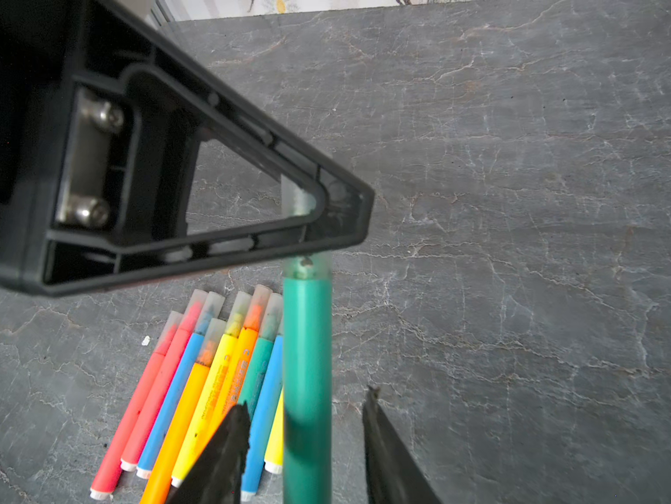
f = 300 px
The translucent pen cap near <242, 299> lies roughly 165 millimetres from the fingertips.
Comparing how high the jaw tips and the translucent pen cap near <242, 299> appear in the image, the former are lower.
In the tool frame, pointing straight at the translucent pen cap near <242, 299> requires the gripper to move down.
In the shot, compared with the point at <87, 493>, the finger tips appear higher.
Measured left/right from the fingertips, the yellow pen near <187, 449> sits 78 millimetres to the left.
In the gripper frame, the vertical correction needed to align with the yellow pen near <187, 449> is 121 millimetres down.
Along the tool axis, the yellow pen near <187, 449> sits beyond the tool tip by 66 millimetres.
